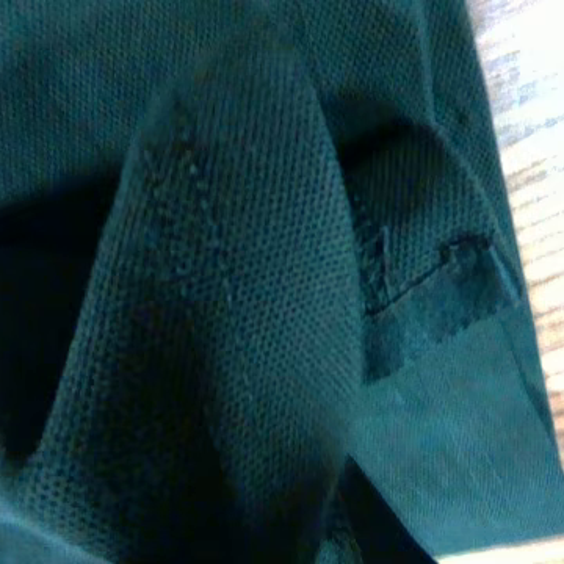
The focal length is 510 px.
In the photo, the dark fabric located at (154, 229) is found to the left of the gripper.
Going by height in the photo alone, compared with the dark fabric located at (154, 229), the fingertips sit lower.
